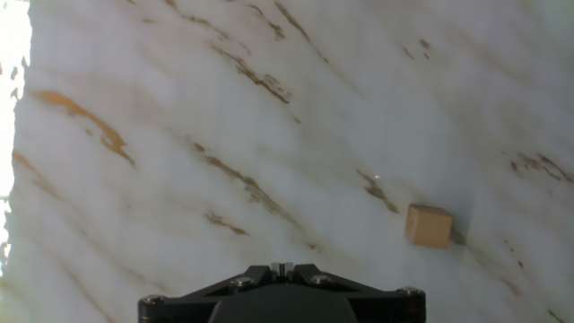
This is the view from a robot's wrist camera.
Prompt: open gripper how much for the small block seen at (429, 220)?
Options: 6.3 centimetres | 2.3 centimetres | 1.4 centimetres | 3.8 centimetres
Response: 3.8 centimetres

Prompt: Camera-to-small block seen at (429, 220) range?
Options: 80.5 centimetres | 54.1 centimetres | 36.4 centimetres | 119.8 centimetres
Response: 36.4 centimetres

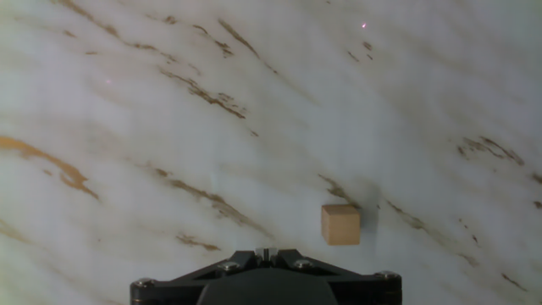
Prompt: Camera-to-small block seen at (341, 232) range?
Options: 79.0 centimetres | 375.7 centimetres | 36.2 centimetres | 172.2 centimetres
Response: 36.2 centimetres

